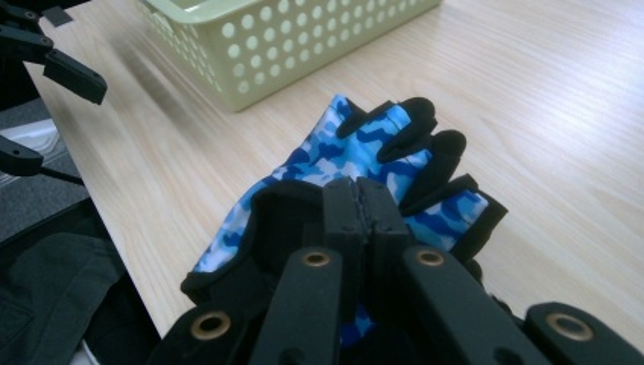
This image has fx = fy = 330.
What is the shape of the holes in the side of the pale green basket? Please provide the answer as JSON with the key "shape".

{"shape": "round"}

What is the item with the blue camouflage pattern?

A glove

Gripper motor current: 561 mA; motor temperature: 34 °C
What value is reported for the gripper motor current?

The gripper motor current is 561 mA.

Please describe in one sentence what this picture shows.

Black gripper jaws are positioned over a blue camouflage glove with black trim on a light wooden surface, with a pale green basket behind it.

Does the camera see the point at (x=309, y=99) from a shorter distance than the point at (x=453, y=266)?

No

From the camera's point of view, is the point at (x=544, y=58) more than 0.14 m away?

Yes

Check whether the distance from the camera to the glove at pixel (x=357, y=149) is below 0.1 m.

No

